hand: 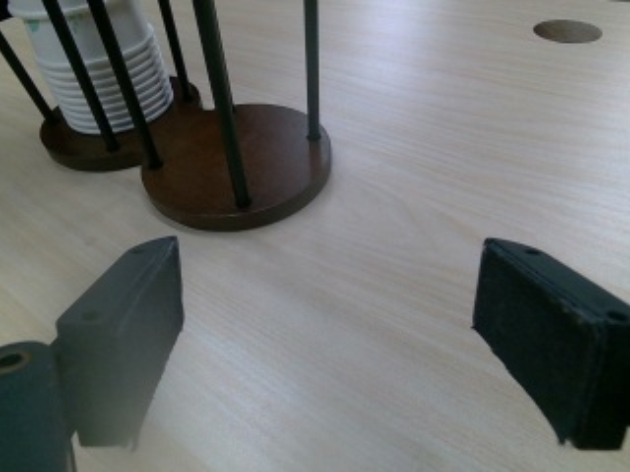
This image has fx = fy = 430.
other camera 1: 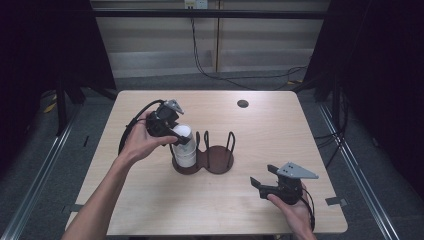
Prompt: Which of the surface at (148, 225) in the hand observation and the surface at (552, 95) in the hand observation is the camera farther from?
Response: surface at (552, 95) in the hand observation

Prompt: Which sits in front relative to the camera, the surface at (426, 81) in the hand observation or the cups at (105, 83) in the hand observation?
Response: cups at (105, 83) in the hand observation

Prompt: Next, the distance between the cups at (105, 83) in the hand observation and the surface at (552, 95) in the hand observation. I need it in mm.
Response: 280

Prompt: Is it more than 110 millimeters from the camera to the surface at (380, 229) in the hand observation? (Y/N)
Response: Y

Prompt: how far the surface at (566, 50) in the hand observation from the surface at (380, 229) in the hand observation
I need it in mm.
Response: 242

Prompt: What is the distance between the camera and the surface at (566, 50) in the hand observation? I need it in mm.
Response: 331

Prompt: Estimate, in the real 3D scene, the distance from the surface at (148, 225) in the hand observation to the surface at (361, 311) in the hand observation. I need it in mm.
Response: 119

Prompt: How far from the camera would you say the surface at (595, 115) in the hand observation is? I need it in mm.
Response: 269

